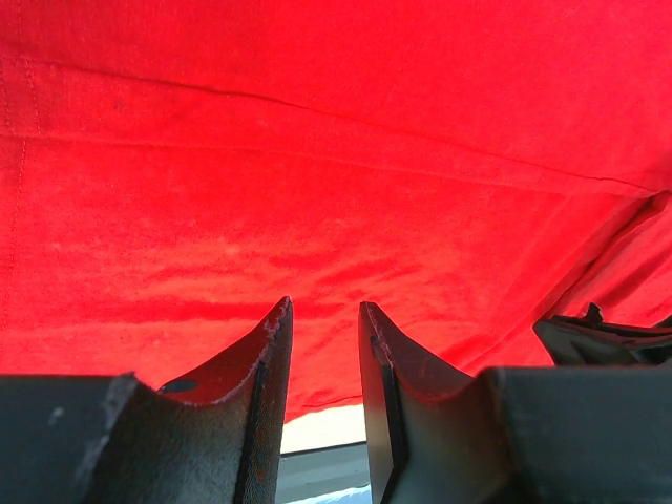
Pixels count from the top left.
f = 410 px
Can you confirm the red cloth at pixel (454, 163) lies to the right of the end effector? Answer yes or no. Yes
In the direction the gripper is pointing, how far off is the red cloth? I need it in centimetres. ~7.4 cm
